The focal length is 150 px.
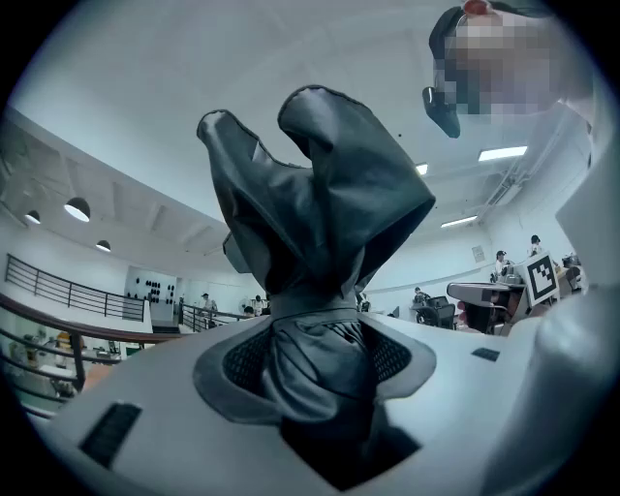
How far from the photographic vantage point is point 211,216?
1.443 meters

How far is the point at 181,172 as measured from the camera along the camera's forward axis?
1144mm

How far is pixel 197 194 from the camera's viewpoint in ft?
4.288

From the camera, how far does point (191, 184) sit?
1247 mm

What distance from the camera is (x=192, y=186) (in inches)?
49.42

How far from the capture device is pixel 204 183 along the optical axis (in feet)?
4.563

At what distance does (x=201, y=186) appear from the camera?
134.8 cm
